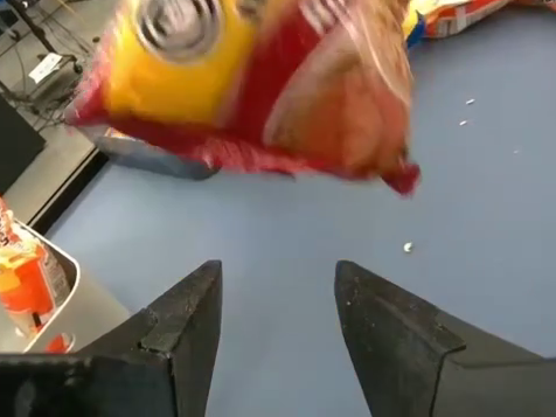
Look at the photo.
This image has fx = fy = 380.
the packet at pixel (25, 272) offset from gripper (L/R): 17 centimeters to the left
TCP approach distance the packet at pixel (25, 272): 15 centimeters
